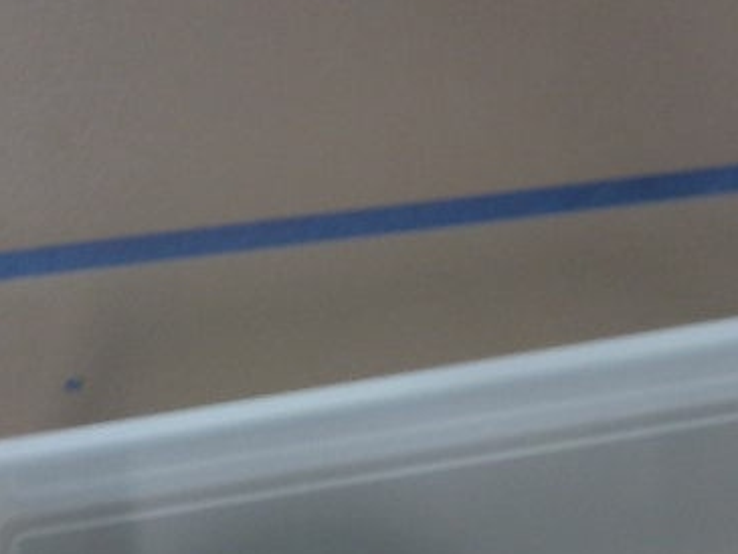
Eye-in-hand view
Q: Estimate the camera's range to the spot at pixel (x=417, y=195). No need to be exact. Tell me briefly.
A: 332 mm or so.
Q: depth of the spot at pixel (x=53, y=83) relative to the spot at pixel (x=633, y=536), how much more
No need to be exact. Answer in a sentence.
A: I'd say 56 mm.
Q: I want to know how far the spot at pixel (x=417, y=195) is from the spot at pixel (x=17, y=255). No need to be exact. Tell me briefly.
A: Around 141 mm.
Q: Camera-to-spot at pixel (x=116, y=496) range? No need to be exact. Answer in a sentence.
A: It's roughly 313 mm from the lens.
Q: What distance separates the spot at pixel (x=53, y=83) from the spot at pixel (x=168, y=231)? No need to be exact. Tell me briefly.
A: roughly 71 mm
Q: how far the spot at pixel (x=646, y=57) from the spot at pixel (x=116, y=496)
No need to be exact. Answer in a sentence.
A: I get 238 mm.
